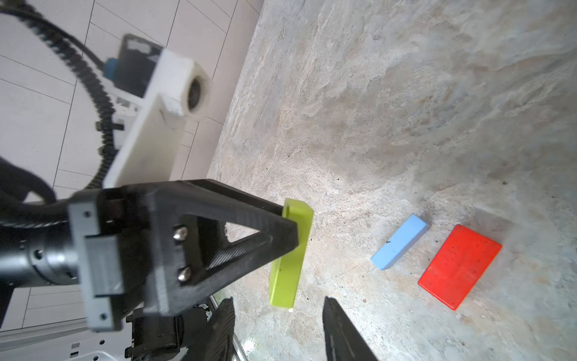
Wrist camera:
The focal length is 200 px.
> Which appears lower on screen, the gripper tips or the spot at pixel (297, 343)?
the spot at pixel (297, 343)
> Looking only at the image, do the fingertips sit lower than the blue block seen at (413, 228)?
yes
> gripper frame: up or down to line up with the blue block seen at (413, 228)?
down
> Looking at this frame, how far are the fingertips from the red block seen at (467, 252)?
167mm
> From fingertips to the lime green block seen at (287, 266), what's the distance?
34mm
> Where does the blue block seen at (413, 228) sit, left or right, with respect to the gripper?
right
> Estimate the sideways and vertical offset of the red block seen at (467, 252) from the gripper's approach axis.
153mm to the right, then 23mm down
